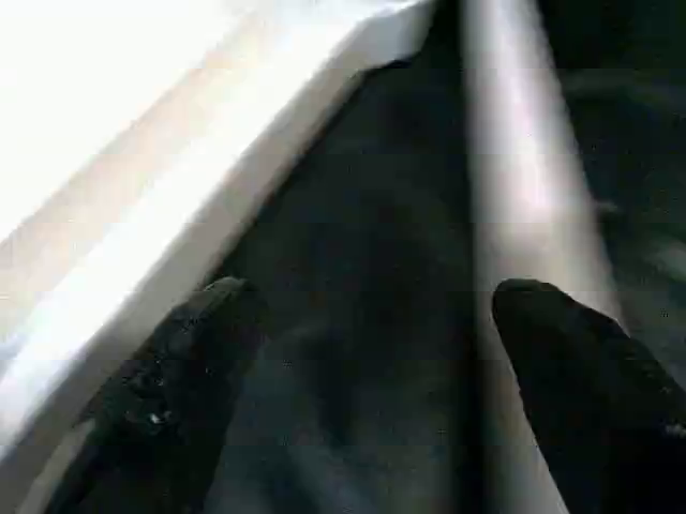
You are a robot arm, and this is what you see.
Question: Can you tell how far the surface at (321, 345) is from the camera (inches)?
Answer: 7.6

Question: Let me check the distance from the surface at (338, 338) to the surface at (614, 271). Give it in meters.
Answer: 0.148

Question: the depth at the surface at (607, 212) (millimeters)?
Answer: 239

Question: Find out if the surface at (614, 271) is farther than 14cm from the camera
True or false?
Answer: True.

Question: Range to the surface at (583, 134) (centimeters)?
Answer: 27.1

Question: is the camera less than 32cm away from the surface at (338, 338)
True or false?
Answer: True.

